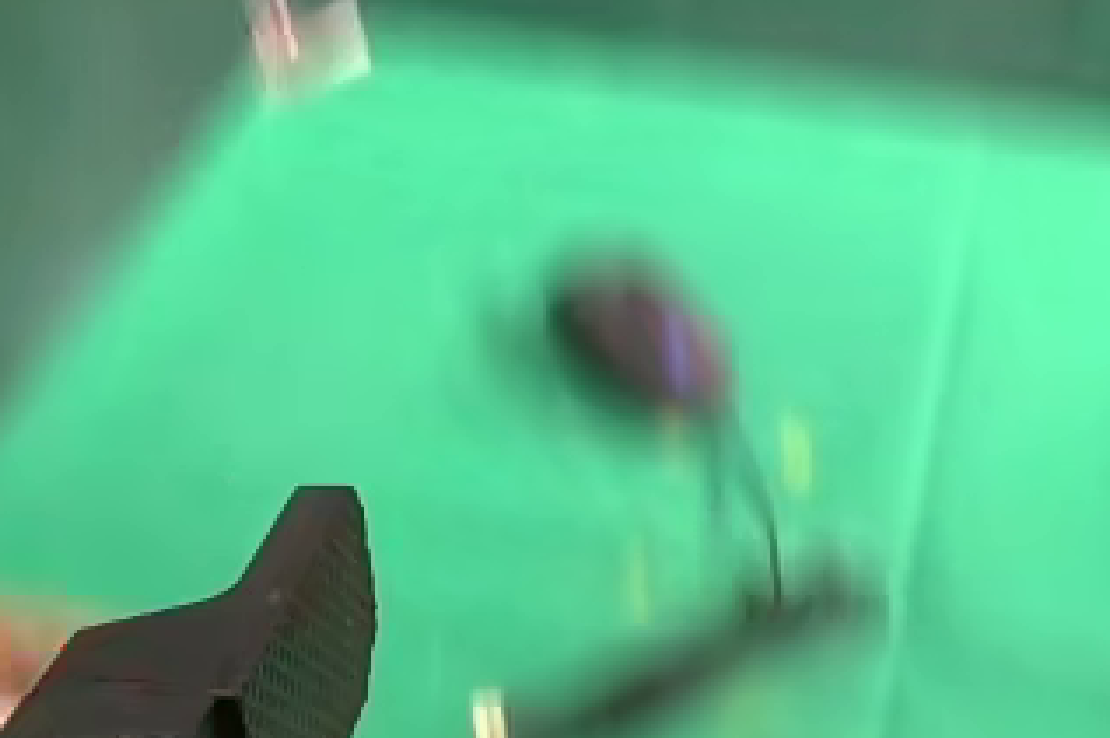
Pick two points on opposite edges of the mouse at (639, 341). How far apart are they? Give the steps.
True size ≈ 5.6 cm
Edges: (598, 383), (685, 296)
Apparent size = sqrt((685 - 598)^2 + (383 - 296)^2) = 123 px
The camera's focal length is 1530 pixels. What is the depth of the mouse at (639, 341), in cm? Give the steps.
Distance from the camera = focal length * true size / apparent size = 1530 * 5.6 / 123 = 69.7 cm
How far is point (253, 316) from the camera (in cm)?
68.8
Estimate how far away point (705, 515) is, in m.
0.623
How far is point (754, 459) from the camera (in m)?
0.642
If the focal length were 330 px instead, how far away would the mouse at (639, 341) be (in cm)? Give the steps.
Distance from the camera = focal length * true size / apparent size = 330 * 5.6 / 123 = 15.0 cm
